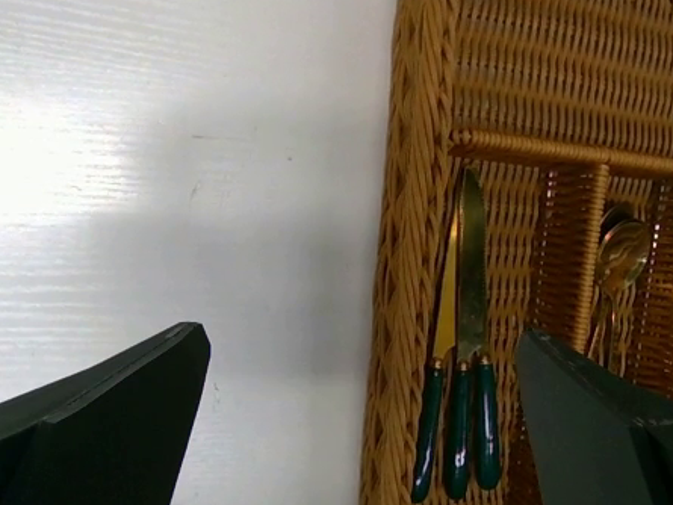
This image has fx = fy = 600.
* **the spoons seen at column 622, row 262 range from camera (m):** 0.346
* **the point at column 91, row 440 compared to the point at column 263, row 457, nearer:** point at column 91, row 440
* **more distant of the point at column 132, row 404 / the point at column 242, row 62:** point at column 242, row 62
* **the point at column 558, row 300 depth (from camera) (m):** 0.323
* **the spoons seen at column 622, row 262 distance from the point at column 132, row 404 (m):** 0.317
* **3D distance between the point at column 465, row 303 and the point at column 558, row 300 (m):** 0.053
* **viewer distance to the point at column 363, row 324 (m):** 0.330
* **the point at column 465, row 303 depth value (m):** 0.328
